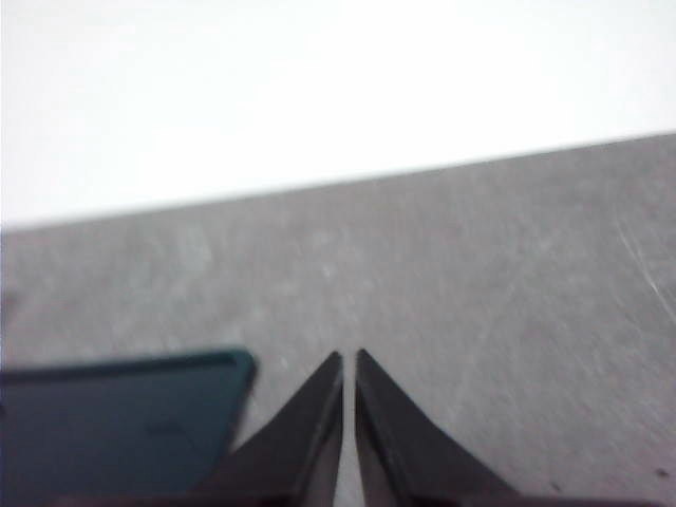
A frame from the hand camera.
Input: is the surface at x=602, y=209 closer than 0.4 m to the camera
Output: no
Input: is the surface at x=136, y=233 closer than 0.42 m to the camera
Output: no
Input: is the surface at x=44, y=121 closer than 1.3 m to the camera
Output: yes
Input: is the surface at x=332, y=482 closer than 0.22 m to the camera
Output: yes
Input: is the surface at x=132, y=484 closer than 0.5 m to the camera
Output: yes
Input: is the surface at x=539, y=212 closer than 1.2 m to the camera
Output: yes
